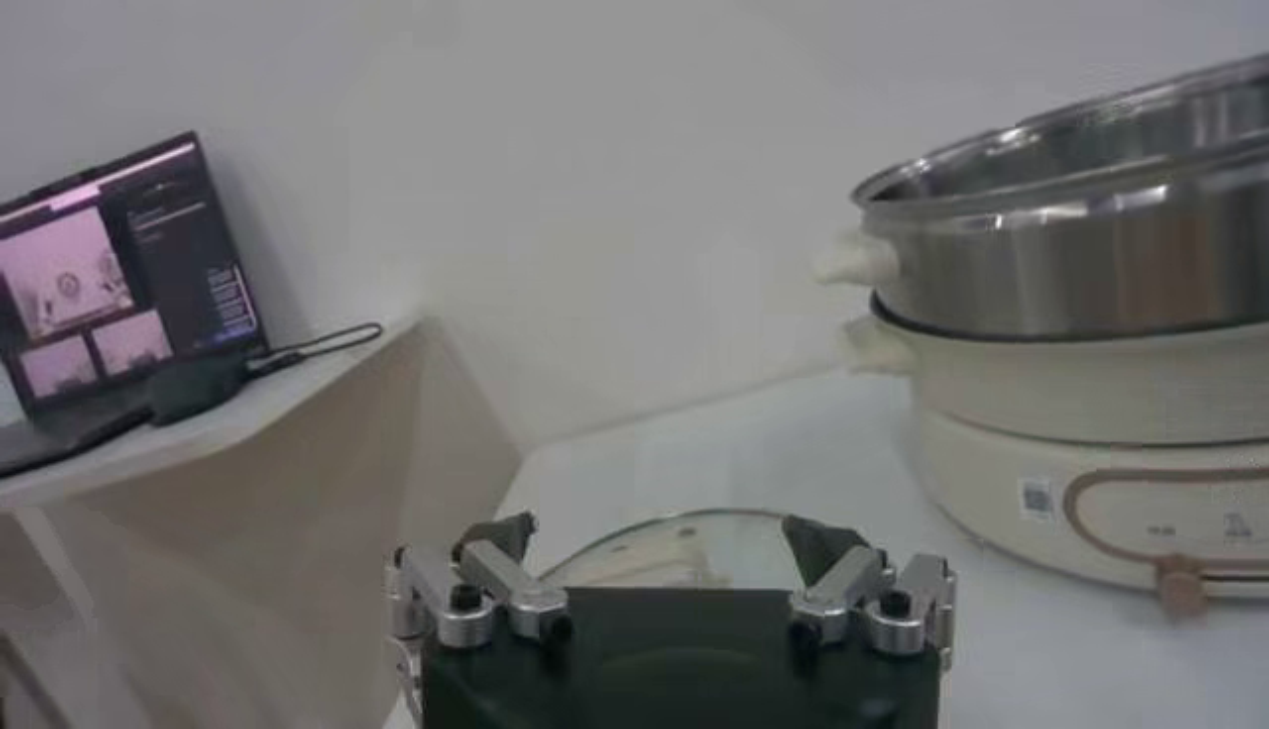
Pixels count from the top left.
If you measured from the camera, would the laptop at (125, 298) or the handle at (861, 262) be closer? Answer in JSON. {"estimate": "handle"}
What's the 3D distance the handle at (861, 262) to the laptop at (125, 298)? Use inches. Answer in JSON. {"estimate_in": 32}
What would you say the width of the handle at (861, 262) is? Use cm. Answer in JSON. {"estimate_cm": 5}
